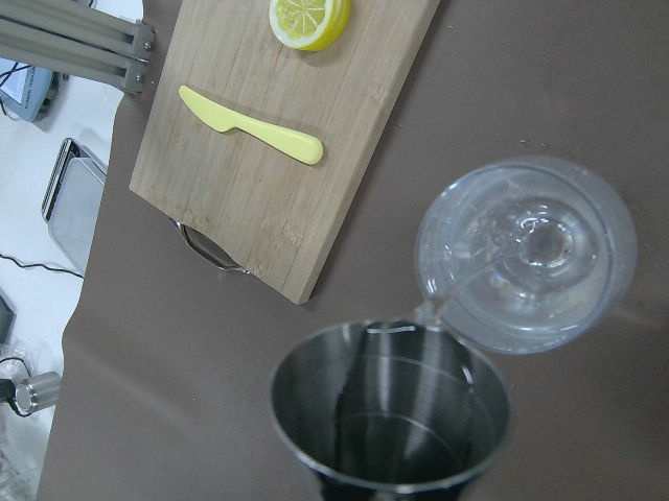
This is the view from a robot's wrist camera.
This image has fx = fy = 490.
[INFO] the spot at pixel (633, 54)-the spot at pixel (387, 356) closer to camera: The spot at pixel (387, 356)
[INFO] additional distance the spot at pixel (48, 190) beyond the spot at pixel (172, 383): 23 cm
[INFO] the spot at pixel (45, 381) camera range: 80 cm
